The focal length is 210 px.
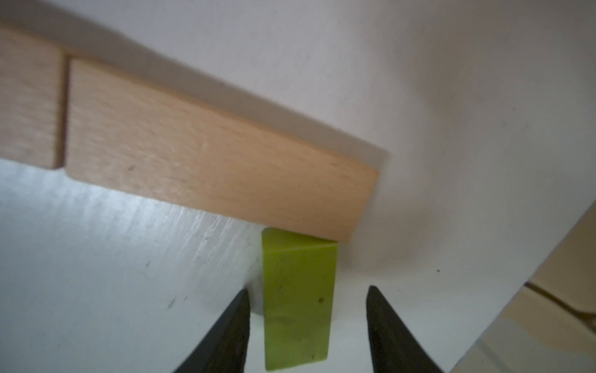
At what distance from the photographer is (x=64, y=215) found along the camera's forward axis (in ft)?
0.229

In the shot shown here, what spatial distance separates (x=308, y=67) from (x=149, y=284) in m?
0.100

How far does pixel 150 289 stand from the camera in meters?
0.087

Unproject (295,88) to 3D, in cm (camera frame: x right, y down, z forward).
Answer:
(-0.2, -3.1, 7.3)

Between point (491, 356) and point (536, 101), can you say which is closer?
point (536, 101)

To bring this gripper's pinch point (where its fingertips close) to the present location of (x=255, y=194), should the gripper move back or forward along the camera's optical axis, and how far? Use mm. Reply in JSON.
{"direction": "back", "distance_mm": 22}

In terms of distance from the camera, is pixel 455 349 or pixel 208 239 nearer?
pixel 208 239

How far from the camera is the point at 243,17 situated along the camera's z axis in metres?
0.063

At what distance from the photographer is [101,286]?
81mm

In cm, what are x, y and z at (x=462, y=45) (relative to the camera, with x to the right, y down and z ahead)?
(6.5, -5.2, 8.4)

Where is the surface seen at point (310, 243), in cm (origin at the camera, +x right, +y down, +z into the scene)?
(0.4, 2.2, 8.1)

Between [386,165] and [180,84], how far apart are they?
8.4 cm

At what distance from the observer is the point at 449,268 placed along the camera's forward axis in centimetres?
12.9

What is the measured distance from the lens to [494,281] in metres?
0.147

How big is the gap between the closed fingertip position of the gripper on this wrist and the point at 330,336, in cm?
4.6

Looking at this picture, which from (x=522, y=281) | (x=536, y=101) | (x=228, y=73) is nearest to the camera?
(x=228, y=73)

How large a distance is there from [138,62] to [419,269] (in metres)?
0.155

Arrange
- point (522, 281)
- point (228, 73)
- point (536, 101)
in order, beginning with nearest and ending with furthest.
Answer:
1. point (228, 73)
2. point (536, 101)
3. point (522, 281)

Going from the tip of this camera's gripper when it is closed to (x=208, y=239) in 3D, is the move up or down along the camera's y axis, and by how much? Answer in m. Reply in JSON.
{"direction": "up", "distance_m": 0.029}

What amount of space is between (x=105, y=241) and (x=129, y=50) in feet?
0.201

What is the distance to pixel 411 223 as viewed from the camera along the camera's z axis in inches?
4.32

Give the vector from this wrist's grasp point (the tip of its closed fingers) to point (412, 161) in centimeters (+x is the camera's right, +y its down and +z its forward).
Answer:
(5.0, -6.0, 0.1)

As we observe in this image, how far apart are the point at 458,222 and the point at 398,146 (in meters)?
0.064

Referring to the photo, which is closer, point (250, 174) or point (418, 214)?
point (250, 174)

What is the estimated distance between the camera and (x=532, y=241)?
143 millimetres

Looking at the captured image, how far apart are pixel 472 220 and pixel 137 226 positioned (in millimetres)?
165

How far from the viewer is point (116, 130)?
0.058m
